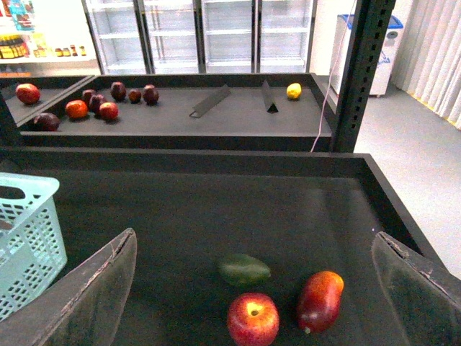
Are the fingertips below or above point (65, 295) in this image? In the image, the fingertips are above point (65, 295).
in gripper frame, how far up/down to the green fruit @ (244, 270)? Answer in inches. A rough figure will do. Go 13in down.
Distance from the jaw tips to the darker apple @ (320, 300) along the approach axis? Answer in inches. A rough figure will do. Approx. 9in.
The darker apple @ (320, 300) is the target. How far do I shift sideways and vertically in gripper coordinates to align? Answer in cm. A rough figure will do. Move the gripper 14cm right and 33cm down.
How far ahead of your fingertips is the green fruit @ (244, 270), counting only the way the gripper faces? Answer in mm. 288mm.
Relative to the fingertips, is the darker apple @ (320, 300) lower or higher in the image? The darker apple @ (320, 300) is lower in the image.
